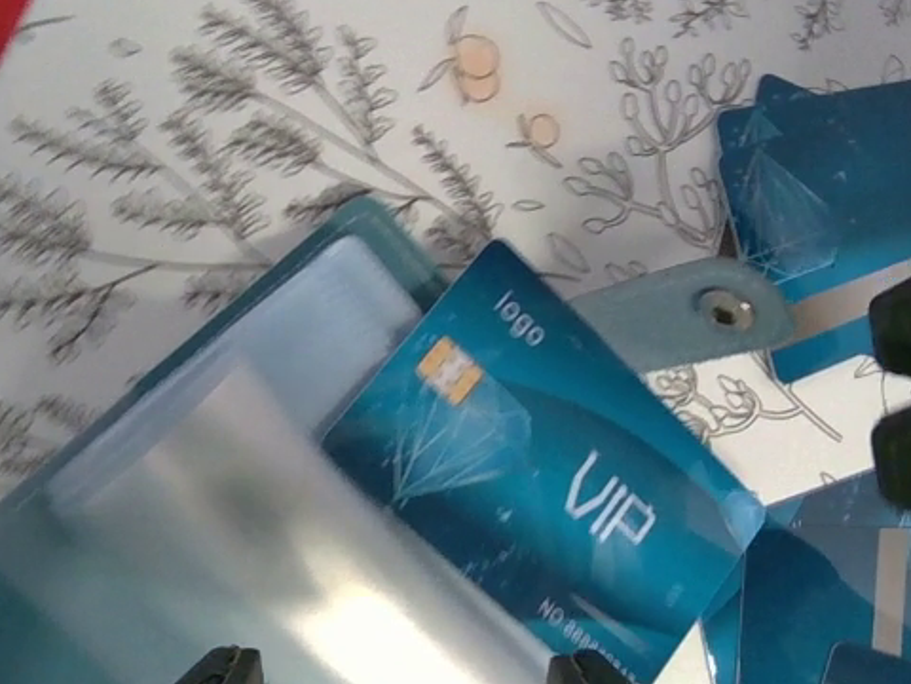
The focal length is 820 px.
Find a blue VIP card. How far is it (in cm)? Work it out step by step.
Pixel: (511, 441)
Opposite edges: (471, 577), (639, 381)
Span in the image = √((639 - 471)² + (577 - 381)²) = 258 px
Real span ≈ 5.2 cm
Depth = focal length · real span / span in the image = 820 · 5.2 / 258 = 16.5 cm
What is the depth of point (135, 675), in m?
0.138
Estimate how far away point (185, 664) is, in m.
0.141
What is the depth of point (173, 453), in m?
0.131
